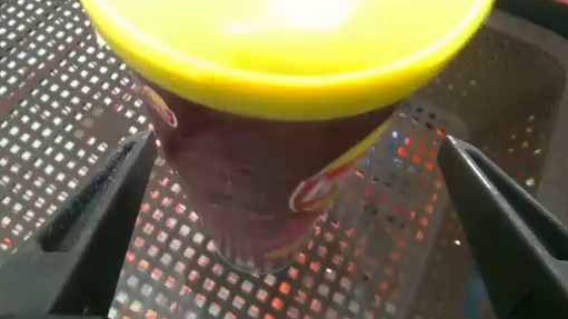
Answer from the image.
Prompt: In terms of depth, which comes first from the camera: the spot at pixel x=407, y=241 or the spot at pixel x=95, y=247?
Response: spot at pixel x=95, y=247

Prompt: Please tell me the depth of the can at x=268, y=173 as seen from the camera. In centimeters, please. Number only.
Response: 9.1

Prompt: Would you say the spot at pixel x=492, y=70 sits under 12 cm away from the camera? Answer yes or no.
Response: no

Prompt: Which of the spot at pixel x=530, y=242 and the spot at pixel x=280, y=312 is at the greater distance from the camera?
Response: spot at pixel x=280, y=312

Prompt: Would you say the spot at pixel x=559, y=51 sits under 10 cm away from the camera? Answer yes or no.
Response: no

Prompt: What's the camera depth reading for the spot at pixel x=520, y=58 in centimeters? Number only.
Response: 25.6

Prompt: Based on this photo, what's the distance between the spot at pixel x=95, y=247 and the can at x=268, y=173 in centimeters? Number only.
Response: 4.4

